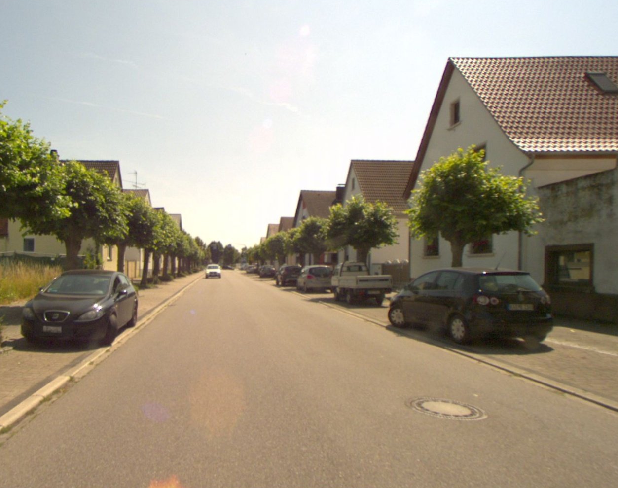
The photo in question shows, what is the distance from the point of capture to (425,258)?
23.8 m

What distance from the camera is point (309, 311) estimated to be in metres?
16.5

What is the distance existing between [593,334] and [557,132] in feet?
27.2

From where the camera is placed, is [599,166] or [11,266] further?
[599,166]

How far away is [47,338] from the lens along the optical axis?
7.09 metres

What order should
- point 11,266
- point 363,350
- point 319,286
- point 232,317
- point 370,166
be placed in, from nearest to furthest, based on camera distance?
point 363,350, point 232,317, point 11,266, point 319,286, point 370,166

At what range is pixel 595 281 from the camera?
14110mm

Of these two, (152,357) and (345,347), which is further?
(345,347)

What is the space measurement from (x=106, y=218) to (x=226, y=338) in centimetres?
573

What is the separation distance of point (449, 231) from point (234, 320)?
6754mm

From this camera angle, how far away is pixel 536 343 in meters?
10.0

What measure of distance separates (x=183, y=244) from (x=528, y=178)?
27.7 meters

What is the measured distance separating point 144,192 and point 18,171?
43.0 meters

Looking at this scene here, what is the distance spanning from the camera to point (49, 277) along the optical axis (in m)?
18.9

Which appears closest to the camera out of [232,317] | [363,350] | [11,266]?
[363,350]

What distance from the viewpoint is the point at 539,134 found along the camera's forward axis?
17.6 metres

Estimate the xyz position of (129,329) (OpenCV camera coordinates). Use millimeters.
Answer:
(-4558, 2153, 10532)

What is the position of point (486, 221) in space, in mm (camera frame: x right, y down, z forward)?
(4429, -553, 13310)

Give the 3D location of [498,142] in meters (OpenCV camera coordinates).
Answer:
(6.48, -3.61, 18.38)

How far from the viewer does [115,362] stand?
7333 mm

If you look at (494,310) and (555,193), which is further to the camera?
(555,193)

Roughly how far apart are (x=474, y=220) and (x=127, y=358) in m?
9.96

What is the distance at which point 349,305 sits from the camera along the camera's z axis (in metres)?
19.0
